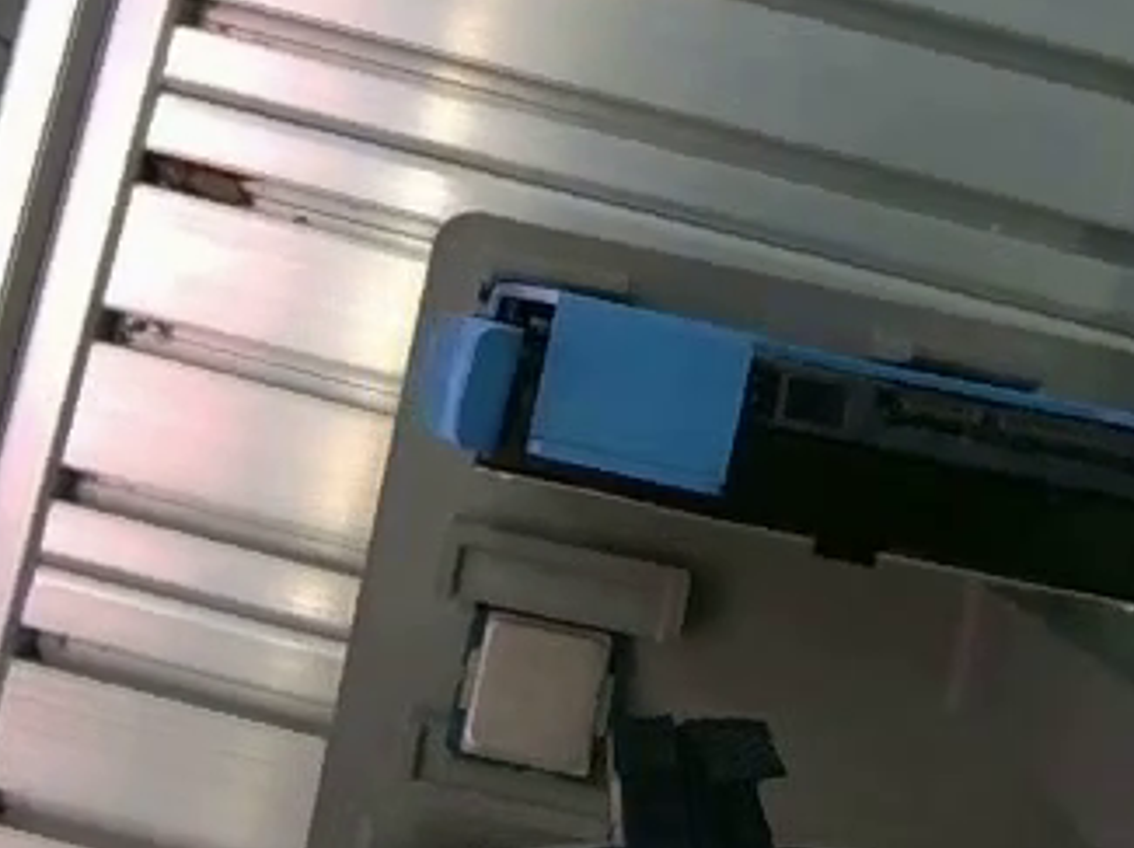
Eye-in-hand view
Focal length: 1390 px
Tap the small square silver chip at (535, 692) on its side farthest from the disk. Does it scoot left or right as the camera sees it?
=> Right.
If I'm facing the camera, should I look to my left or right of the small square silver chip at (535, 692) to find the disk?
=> Left.
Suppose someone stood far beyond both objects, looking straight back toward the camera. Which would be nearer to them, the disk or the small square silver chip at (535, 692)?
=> The small square silver chip.
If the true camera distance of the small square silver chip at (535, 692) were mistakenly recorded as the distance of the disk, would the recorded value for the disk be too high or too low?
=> Too high.
